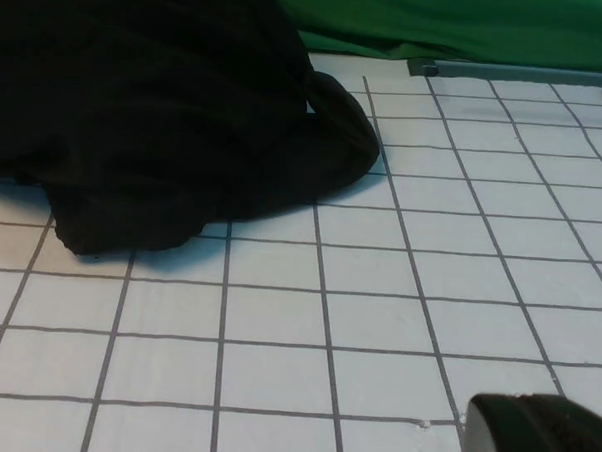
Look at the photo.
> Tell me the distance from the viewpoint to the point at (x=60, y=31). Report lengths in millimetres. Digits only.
380
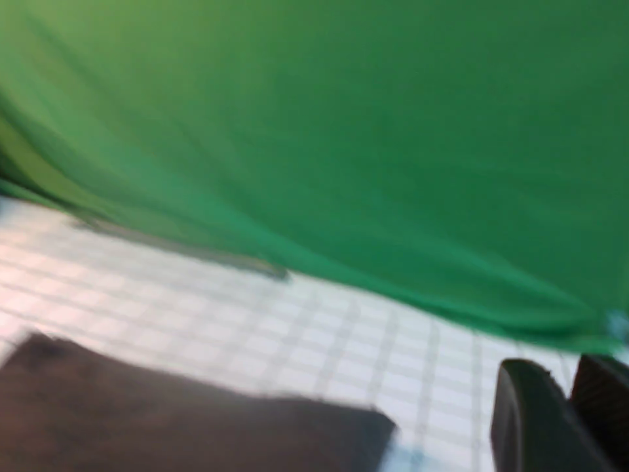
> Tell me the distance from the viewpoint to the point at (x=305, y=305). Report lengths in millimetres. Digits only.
694
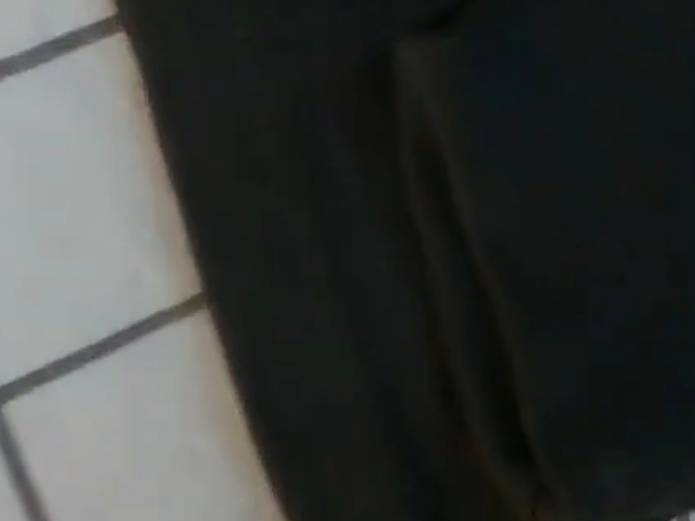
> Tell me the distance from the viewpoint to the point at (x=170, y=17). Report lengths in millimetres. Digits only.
196
